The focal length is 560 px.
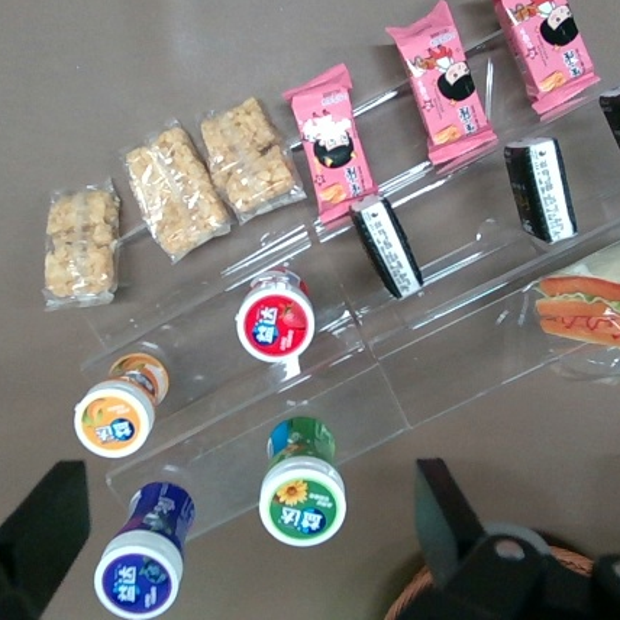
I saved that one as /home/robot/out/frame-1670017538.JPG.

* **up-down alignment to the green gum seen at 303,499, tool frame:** 4.4 inches down.
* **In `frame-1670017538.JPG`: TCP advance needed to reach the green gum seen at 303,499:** 7.1 inches.
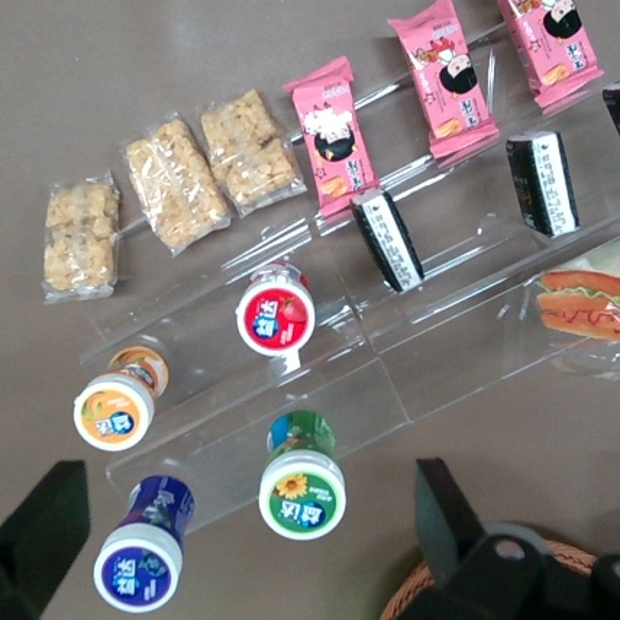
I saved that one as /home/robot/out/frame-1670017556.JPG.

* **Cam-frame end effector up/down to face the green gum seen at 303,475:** Down.
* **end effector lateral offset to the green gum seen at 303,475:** 0.6 inches right.
